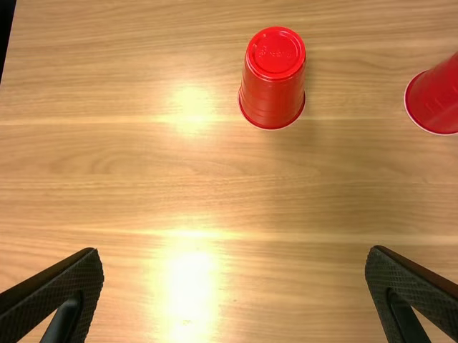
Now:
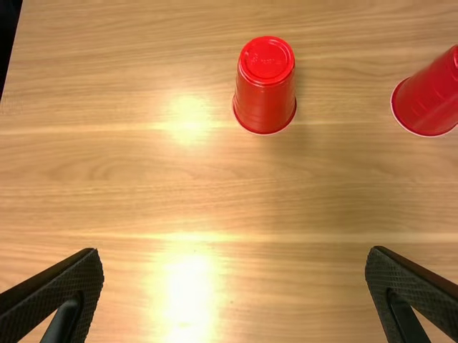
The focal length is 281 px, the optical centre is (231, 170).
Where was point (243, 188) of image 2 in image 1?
[248, 185]
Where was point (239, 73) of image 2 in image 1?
[246, 67]
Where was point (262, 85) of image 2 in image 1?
[271, 80]
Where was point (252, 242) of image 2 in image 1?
[257, 241]
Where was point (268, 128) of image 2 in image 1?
[275, 123]
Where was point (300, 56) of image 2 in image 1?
[311, 46]
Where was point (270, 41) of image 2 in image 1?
[280, 32]
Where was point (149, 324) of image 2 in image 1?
[152, 320]
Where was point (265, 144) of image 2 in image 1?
[272, 140]
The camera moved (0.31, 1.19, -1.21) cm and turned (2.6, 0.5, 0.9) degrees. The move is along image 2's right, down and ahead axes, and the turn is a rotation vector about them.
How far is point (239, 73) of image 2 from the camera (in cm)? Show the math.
In image 1: (246, 67)
Lens distortion: small
Corrected for the turn = (246, 67) rotated by (-2.6, -0.5, -0.9) degrees = (242, 81)
Disparity in y = 81 − 73 = 8 px, too small to triangulate
Estimated depth ≈ 31.9 cm
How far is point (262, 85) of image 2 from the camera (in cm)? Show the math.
In image 1: (271, 80)
Lens distortion: small
Corrected for the turn = (271, 80) rotated by (-2.6, -0.5, -0.9) degrees = (267, 93)
Disparity in y = 93 − 85 = 8 px, too small to triangulate
Estimated depth ≈ 30.7 cm
